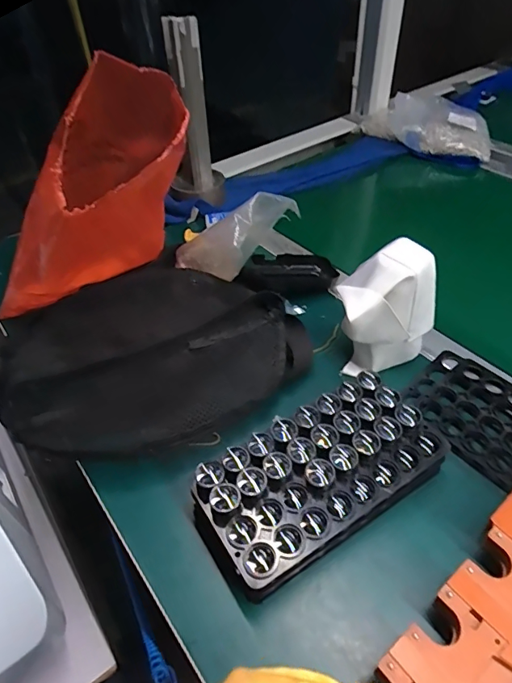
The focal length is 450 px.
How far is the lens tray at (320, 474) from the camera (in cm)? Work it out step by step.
Edges: (212, 557), (417, 409)
Physical span ≈ 20.5 cm
Apparent span = √((417 - 212)² + (557 - 409)²) = 253 px
Depth = focal length × physical span / apparent span = 450 × 20.5 / 253 = 36.5 cm
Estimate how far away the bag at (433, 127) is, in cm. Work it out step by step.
Edges: (360, 123), (491, 144)
Physical span ≈ 25.8 cm
Apparent span = √((491 - 360)² + (144 - 123)²) = 133 px
Depth = focal length × physical span / apparent span = 450 × 25.8 / 133 = 87.3 cm
